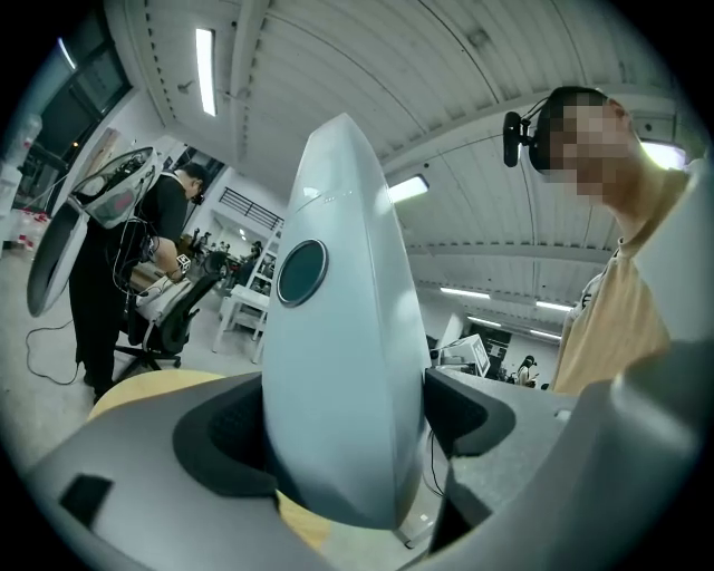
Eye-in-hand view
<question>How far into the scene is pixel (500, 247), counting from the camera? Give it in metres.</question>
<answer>2.12</answer>
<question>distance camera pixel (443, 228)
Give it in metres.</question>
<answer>2.53</answer>
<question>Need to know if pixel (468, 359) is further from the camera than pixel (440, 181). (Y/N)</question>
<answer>N</answer>
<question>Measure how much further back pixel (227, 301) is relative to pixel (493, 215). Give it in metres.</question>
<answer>0.72</answer>
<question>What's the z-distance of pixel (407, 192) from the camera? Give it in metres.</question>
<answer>1.70</answer>
